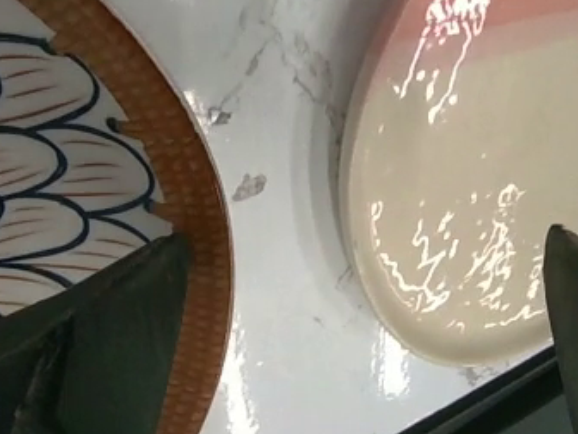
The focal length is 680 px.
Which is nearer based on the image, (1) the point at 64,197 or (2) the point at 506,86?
(1) the point at 64,197

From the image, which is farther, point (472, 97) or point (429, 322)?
point (429, 322)

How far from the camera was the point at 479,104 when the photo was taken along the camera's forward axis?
22.4cm

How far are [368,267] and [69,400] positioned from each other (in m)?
0.138

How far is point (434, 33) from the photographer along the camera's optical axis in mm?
197

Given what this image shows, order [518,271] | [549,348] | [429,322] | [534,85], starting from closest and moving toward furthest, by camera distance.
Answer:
[534,85] → [429,322] → [518,271] → [549,348]

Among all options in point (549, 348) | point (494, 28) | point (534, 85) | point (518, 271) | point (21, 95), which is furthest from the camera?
point (549, 348)

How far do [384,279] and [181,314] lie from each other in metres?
0.103

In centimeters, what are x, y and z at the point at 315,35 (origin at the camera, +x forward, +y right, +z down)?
(18.4, 0.8, -5.0)

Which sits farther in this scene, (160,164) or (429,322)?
(429,322)

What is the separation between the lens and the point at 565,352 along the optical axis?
0.127 m

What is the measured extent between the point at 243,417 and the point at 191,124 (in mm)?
133

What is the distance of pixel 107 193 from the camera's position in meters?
0.149

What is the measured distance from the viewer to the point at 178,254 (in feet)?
0.476

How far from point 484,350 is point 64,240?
0.609 ft

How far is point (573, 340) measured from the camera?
0.398ft

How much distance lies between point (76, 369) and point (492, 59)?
0.169m

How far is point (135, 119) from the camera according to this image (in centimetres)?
13.8

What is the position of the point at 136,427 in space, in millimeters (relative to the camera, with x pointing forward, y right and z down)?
(124, -26, 36)

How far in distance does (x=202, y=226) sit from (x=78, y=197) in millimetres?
26

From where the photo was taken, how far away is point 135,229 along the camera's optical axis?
156mm

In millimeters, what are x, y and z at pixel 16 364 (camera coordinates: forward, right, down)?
(85, -32, 17)

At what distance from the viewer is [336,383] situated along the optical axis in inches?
10.06
